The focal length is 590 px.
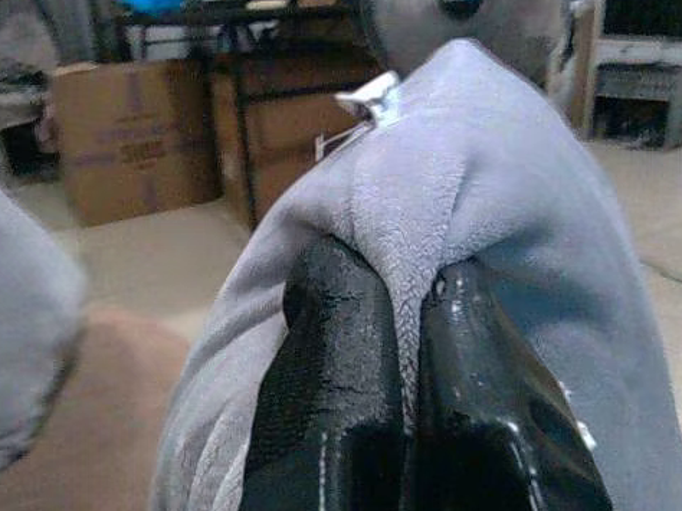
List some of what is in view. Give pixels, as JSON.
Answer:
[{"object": "small white tag", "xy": [370, 100]}]

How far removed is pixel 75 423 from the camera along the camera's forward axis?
47.8 cm

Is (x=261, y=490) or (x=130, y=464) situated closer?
(x=261, y=490)

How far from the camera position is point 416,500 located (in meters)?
0.068

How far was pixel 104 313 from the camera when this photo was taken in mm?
662

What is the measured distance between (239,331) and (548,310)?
6.1 cm

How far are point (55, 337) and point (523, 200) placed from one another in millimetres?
488

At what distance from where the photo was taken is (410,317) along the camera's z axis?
0.235 feet

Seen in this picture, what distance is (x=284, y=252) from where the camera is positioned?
0.110m

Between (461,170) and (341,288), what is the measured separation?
0.030 meters

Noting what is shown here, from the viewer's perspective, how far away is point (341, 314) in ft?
0.231

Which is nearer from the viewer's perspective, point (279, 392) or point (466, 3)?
point (279, 392)

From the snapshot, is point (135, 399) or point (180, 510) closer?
point (180, 510)

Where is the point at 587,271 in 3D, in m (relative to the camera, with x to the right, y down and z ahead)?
(0.046, 0.003, 0.110)

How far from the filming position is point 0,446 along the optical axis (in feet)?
1.414

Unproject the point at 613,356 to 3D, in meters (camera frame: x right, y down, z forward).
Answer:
(0.052, 0.019, 0.114)

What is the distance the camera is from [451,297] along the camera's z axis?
7.4cm
